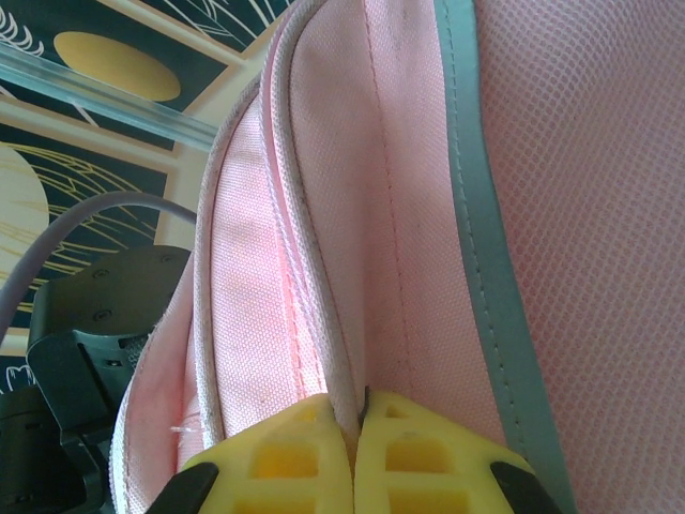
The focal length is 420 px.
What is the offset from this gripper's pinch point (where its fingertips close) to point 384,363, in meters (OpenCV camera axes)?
(0.008, -0.010, 0.009)

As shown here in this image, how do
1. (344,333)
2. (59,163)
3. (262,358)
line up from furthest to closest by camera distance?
1. (59,163)
2. (262,358)
3. (344,333)

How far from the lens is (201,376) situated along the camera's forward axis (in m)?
0.113

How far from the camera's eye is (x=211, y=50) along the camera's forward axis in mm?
576

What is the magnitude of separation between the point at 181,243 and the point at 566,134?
78.6cm

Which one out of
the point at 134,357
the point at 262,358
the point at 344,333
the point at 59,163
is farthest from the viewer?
the point at 59,163

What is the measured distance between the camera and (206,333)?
116 mm

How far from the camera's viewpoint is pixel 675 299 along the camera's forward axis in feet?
0.308

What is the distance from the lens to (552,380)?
3.67 inches

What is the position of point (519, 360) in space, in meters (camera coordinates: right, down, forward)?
(0.037, 0.020, 0.087)

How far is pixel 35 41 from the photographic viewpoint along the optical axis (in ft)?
1.990

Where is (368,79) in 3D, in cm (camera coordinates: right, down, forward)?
(0.7, -5.1, 11.8)

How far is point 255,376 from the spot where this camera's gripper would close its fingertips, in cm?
3.0

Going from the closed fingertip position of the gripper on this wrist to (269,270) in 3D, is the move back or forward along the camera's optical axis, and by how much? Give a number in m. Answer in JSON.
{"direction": "forward", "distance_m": 0.022}

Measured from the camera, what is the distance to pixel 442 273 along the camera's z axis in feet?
0.334

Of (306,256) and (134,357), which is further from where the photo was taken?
(134,357)

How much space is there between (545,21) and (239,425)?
0.417 ft

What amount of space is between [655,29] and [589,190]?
0.145 ft

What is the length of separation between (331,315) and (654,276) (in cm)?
7.5

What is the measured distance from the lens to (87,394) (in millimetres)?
164

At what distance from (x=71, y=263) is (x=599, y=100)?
784 millimetres

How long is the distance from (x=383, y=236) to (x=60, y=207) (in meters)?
0.751

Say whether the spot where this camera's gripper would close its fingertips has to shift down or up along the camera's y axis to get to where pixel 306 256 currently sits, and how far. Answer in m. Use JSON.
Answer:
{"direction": "up", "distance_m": 0.035}

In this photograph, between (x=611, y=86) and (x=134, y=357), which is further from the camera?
(x=134, y=357)

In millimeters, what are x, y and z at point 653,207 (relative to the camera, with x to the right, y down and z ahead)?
(74, -13, 99)

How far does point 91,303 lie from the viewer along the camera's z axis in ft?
0.520

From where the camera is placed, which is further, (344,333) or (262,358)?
(262,358)
